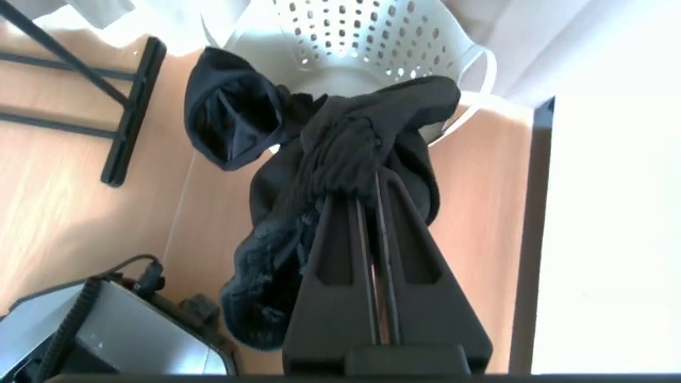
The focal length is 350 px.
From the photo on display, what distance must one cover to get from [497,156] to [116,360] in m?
0.894

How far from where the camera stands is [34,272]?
826mm

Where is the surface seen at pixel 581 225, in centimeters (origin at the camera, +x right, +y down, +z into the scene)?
(44.4, 6.1, 64.4)

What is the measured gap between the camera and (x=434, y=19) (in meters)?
0.622

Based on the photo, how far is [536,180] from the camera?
0.834 meters

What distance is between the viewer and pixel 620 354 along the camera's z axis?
1.644ft

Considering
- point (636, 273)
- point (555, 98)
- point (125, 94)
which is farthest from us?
point (125, 94)

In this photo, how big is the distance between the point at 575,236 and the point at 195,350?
697 millimetres

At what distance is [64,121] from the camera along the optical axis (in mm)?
900

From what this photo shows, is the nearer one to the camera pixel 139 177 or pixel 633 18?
pixel 633 18

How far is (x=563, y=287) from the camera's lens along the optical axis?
65.3 cm

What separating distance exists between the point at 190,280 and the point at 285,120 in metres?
0.500

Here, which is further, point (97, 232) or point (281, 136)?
point (97, 232)

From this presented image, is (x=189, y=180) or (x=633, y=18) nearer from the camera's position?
(x=633, y=18)

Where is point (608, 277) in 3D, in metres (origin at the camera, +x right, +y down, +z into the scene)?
(0.425, 0.135, 0.555)

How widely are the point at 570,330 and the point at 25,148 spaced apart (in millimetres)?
1294

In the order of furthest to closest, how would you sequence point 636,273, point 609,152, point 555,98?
point 555,98 → point 609,152 → point 636,273

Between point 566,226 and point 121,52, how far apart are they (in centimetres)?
116.4

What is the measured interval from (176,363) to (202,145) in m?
0.358

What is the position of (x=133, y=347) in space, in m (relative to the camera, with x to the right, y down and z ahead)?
(-0.332, 0.248, 0.554)

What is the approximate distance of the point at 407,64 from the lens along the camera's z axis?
76.7cm

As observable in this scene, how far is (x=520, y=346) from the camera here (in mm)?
756

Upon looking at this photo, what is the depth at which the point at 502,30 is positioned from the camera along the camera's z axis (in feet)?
2.100
